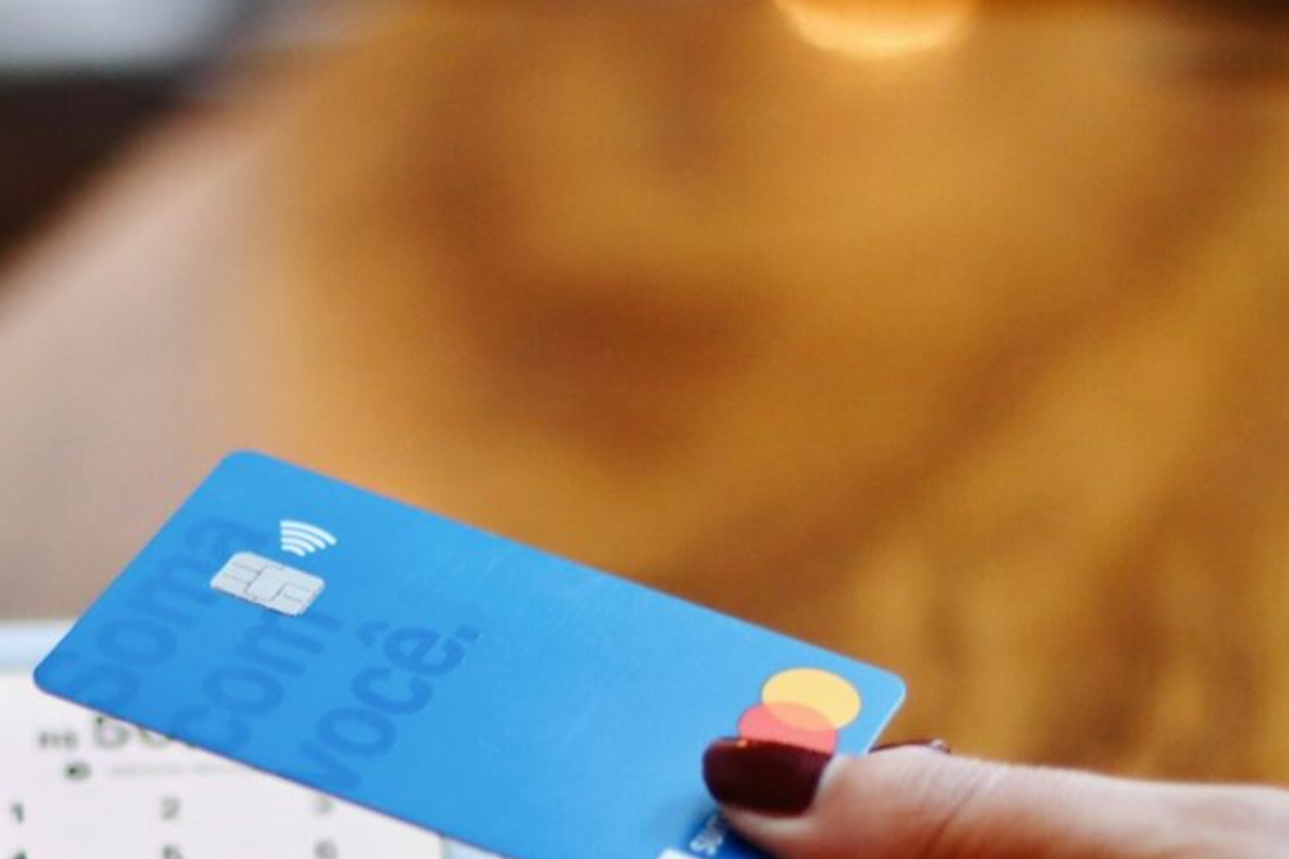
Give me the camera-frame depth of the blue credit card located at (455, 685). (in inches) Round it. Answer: In camera coordinates, the blue credit card located at (455, 685) has a depth of 17 in.
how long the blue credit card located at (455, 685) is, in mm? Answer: The span of the blue credit card located at (455, 685) along its longest direction is 85 mm.
